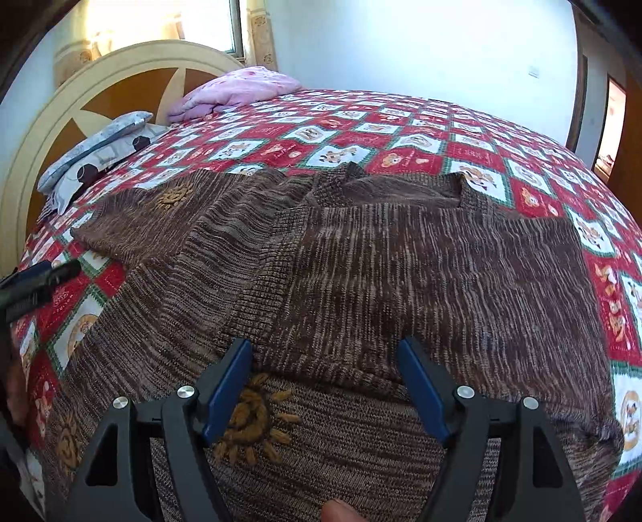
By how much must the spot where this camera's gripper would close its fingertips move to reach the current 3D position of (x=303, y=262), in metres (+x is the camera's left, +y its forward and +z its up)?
(0.013, 0.018, 0.045)

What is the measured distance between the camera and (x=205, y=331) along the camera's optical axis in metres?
0.125

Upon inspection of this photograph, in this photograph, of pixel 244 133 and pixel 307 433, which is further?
pixel 244 133

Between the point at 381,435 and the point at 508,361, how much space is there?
73 mm

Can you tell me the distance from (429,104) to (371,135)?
0.610 meters

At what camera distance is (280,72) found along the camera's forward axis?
140.6 cm

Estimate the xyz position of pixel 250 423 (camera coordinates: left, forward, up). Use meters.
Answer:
(0.032, 0.091, -0.065)

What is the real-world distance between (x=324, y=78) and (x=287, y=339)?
2232 mm

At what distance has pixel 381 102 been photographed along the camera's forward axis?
2.020 feet

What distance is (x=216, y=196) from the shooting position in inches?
9.60

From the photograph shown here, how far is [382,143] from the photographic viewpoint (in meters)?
0.338

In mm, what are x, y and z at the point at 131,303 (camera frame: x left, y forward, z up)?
(140, 138, -20)

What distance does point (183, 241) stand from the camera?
0.186 m

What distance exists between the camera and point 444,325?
11.1 cm

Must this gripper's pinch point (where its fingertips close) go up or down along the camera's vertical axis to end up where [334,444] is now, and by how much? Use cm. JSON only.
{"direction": "down", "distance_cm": 3.2}

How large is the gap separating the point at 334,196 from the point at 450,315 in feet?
0.446

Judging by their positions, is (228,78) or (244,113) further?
(228,78)

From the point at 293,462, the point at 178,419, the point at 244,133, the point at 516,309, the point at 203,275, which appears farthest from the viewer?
the point at 244,133

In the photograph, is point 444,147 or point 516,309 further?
point 444,147

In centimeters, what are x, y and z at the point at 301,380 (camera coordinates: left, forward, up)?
(1.0, 10.3, -4.7)

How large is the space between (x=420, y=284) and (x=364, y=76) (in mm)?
2100

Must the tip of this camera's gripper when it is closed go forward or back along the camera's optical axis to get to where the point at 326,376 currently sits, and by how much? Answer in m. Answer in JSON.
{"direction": "back", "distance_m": 0.028}

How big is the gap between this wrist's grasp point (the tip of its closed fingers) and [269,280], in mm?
49

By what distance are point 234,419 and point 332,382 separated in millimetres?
48

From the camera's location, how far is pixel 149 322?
13.2cm

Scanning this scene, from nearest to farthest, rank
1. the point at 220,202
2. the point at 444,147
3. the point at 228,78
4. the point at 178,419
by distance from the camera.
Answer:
the point at 178,419
the point at 220,202
the point at 444,147
the point at 228,78

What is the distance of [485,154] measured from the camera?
0.292m
